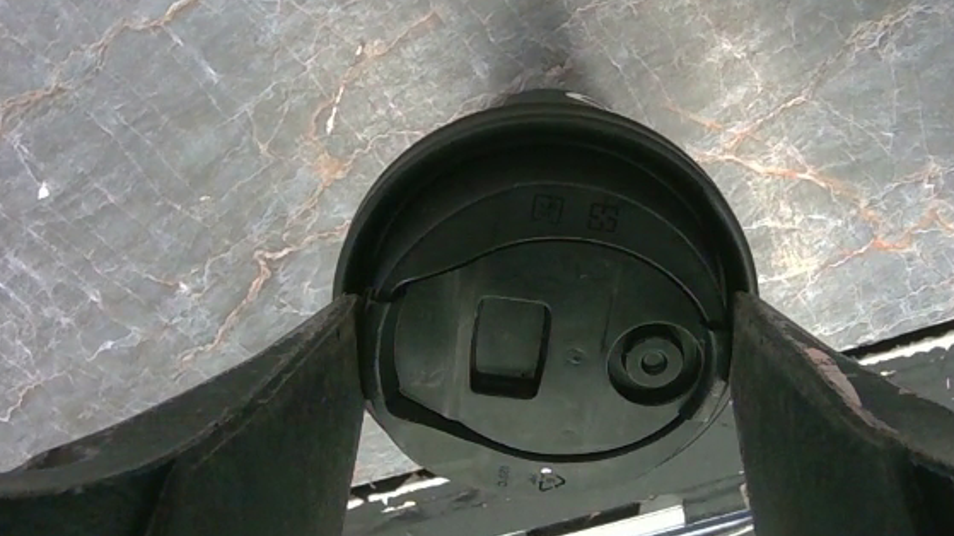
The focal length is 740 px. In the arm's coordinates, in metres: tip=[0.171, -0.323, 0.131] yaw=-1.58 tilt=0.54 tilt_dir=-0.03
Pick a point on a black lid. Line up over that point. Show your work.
Black lid: pixel (548, 258)
Spot straight below the gripper: (548, 314)
Offset right in the picture: about 0.001 m
Offset up in the picture: about 0.015 m
Picture right, in the arm's axes = (cos(yaw), sin(yaw)) = (cos(-1.58), sin(-1.58)) = (-0.009, -1.000)
Picture up, in the arm's axes = (-sin(yaw), cos(yaw)) = (1.000, -0.009)
Move = offset right * picture right + offset up * picture up = 0.001 * (-0.009, -1.000) + 0.015 * (1.000, -0.009) = (0.015, -0.001) m
New position = tip + move = (0.171, -0.323) + (0.015, -0.001) = (0.186, -0.324) m
Distance to move = sqrt(0.015^2 + (-0.001)^2) = 0.015 m
Lined up before moving (within 0.02 m)? 0.015 < 0.02, so yes
